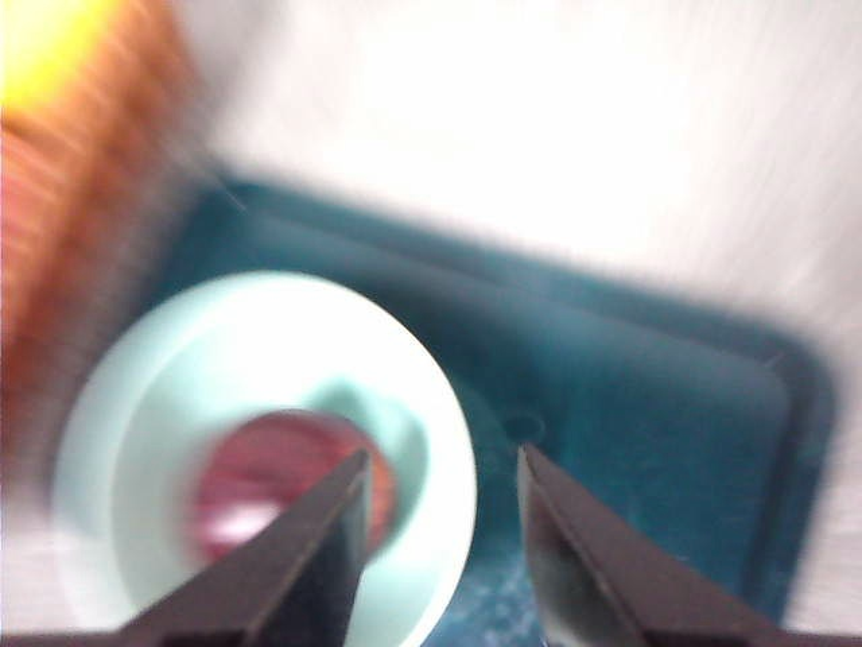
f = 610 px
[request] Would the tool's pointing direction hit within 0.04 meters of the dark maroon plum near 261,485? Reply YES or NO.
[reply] NO
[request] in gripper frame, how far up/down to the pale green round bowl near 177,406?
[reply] Shift 3.0 centimeters down.
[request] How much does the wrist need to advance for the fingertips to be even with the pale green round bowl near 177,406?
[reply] Roughly 8.0 centimeters ahead of the tips.
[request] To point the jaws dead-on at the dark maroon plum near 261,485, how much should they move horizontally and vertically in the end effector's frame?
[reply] Move 5.8 centimeters to the left and 4.7 centimeters down.
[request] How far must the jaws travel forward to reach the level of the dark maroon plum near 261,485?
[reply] Close to 5.9 centimeters.
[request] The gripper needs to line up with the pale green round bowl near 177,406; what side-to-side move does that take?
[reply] I'd say 9.1 centimeters to the left.
